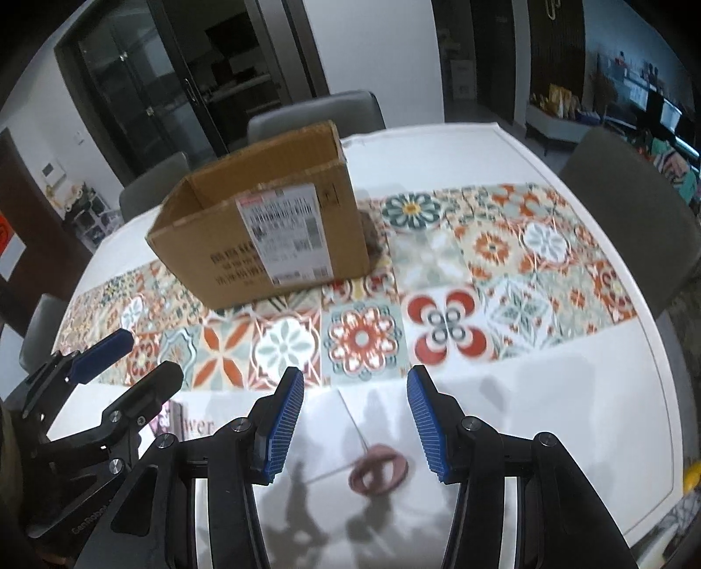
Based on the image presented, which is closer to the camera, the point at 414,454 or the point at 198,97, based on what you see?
the point at 414,454

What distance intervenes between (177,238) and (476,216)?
0.380m

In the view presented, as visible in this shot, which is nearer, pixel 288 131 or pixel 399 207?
pixel 399 207

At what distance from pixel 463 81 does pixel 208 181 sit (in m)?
3.478

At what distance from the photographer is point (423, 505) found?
0.588ft

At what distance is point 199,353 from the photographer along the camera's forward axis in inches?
12.25

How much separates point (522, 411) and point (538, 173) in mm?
437

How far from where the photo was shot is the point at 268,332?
309mm

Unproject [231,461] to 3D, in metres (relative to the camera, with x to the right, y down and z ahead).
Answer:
(-0.035, 0.046, 0.062)

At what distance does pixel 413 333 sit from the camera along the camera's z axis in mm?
272

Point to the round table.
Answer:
(614, 372)

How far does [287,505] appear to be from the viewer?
0.645 ft

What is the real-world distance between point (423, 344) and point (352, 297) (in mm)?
97

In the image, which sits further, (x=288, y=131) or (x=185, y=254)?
(x=288, y=131)

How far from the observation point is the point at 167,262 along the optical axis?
0.250 m

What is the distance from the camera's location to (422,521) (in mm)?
171

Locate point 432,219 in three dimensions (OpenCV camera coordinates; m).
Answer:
(0.110, -0.115, 0.357)

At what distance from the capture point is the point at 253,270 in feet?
0.931

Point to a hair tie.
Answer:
(379,473)
